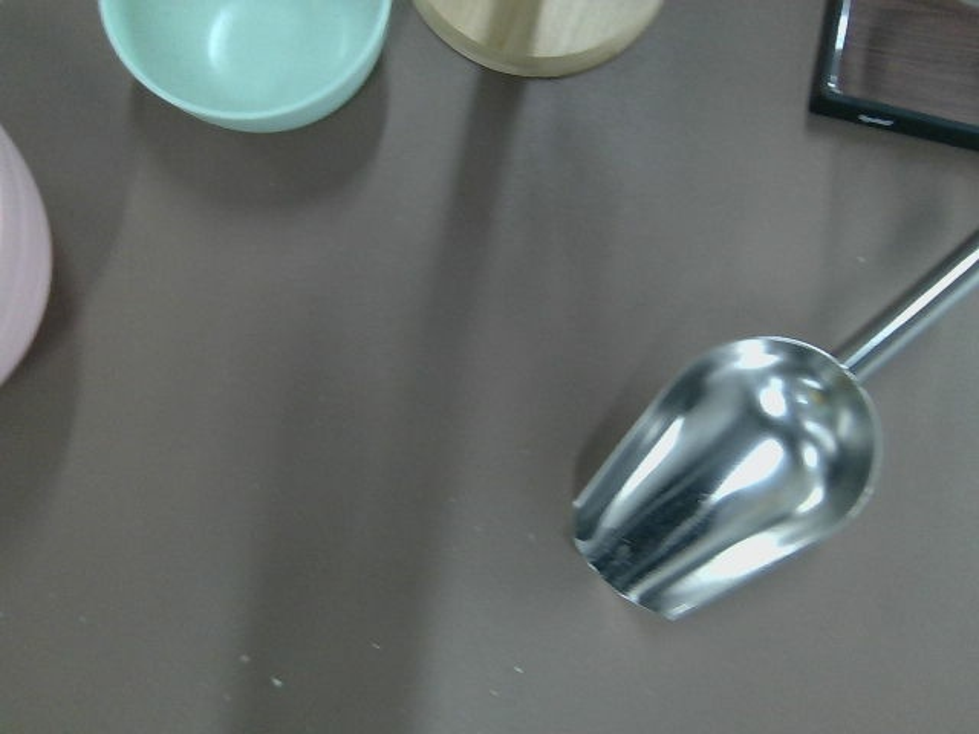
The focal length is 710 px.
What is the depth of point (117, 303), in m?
0.363
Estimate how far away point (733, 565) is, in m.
0.331
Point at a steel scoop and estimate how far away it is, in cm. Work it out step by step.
Location: (753, 457)
Opposite edges: (749, 338), (848, 517)
Span in pixels = √((848 − 749)² + (517 − 338)²) = 205 px
Real span ≈ 9.0 cm
Distance = focal length × real span / span in pixels = 710 × 9.0 / 205 = 31.2 cm
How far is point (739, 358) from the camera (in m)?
0.329
